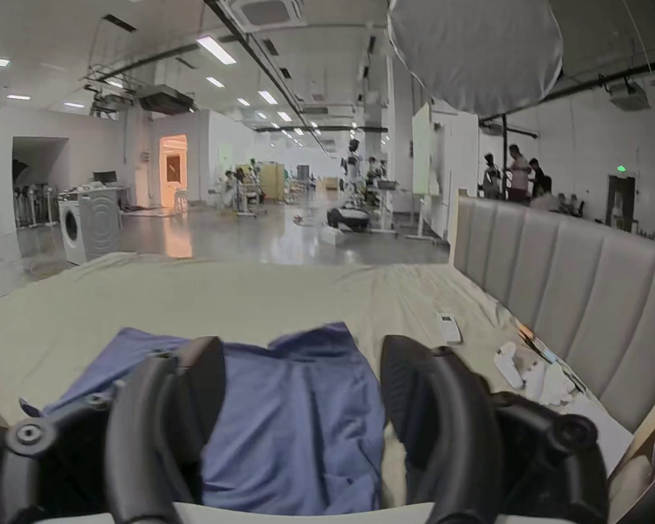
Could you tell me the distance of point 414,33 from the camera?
822 mm

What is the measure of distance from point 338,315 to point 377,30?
7116 mm

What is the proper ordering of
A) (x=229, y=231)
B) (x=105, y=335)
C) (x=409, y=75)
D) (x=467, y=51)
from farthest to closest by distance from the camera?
(x=409, y=75) → (x=229, y=231) → (x=467, y=51) → (x=105, y=335)

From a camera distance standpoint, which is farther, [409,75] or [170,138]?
[170,138]

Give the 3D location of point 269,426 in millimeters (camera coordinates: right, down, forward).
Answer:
(-92, 291, 385)

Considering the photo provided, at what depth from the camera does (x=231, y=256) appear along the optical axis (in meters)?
2.895

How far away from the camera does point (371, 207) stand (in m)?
5.552

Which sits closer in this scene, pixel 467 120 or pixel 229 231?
pixel 467 120

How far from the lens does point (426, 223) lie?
4.692m

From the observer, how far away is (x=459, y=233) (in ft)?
3.615

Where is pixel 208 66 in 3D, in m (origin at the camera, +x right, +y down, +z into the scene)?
(-3.508, -5.789, 5.540)

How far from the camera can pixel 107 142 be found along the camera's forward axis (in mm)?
4991

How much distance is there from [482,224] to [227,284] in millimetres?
1031

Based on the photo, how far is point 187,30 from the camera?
387.9cm

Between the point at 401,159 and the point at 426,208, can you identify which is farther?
the point at 401,159

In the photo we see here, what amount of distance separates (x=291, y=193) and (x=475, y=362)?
7235 mm

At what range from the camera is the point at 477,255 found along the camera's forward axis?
93.7 centimetres

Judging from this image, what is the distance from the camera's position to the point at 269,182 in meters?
7.105

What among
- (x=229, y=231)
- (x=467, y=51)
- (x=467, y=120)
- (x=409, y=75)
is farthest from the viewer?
(x=409, y=75)

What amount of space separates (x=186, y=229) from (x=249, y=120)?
479.0 cm

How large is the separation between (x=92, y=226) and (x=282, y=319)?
2630 millimetres

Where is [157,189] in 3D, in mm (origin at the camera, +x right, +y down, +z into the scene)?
(-5153, -2091, 6380)

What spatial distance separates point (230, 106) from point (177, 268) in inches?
306.02
